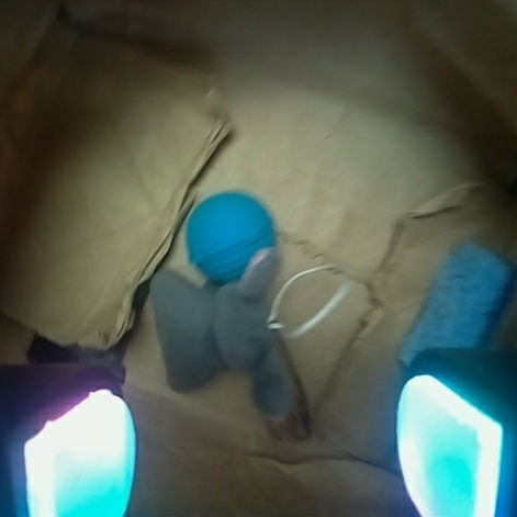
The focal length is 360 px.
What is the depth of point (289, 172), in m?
0.183
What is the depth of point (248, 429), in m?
0.181
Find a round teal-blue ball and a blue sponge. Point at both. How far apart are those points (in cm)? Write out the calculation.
Round teal-blue ball: pixel (229, 235), depth ≈ 14.9 cm
Blue sponge: pixel (460, 302), depth ≈ 15.8 cm
Gap in the image plane ≈ 10.7 cm
Depth gap = 15.8 - 14.9 = 0.9 cm
Total distance = sqrt(gap in the image plane^2 + depth gap^2) = sqrt(10.7^2 + 0.9^2) = 10.7 cm
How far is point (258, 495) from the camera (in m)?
0.178
